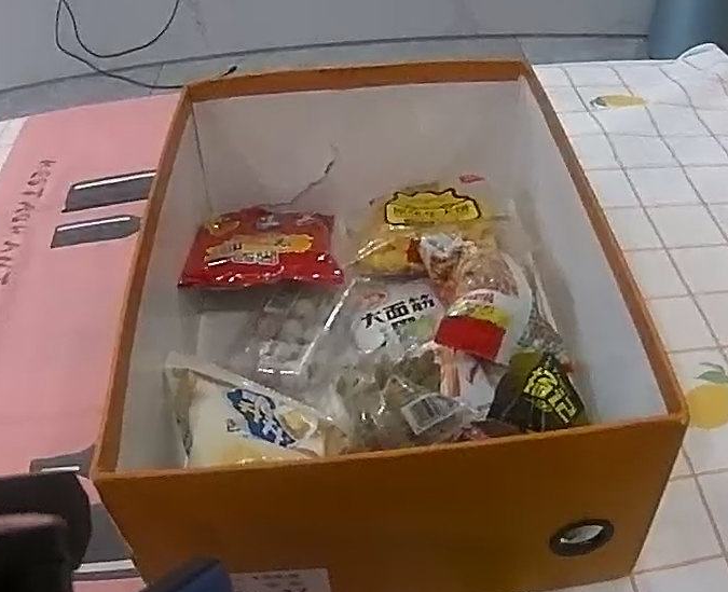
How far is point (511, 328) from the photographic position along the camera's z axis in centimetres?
39.2

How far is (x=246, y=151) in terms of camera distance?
501mm

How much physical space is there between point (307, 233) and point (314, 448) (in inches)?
6.34

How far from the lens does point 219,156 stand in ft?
1.64

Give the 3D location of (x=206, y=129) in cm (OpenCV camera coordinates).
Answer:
(-9.9, -10.3, 48.8)

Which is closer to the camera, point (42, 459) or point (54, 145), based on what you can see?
point (42, 459)

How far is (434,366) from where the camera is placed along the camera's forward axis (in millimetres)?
393

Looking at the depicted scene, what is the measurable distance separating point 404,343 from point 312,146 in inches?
6.44

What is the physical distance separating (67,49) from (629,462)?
167.3 centimetres

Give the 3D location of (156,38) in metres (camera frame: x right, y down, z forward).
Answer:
(-0.456, -0.552, 1.640)

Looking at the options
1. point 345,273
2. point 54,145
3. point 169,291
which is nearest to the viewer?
point 169,291

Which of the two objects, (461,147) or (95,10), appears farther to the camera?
(95,10)

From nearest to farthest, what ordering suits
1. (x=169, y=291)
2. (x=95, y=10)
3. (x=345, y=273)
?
1. (x=169, y=291)
2. (x=345, y=273)
3. (x=95, y=10)

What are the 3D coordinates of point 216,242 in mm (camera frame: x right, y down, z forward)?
(-88, -33, 476)

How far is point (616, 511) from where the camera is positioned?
0.943ft

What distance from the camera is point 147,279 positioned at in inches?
14.13

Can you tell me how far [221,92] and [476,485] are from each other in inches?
12.18

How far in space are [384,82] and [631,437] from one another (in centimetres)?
30.1

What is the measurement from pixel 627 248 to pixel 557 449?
0.28 meters

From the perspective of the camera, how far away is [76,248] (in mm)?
540

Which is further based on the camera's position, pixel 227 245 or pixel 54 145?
pixel 54 145

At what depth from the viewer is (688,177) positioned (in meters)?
0.56

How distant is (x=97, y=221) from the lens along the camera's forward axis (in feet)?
1.83
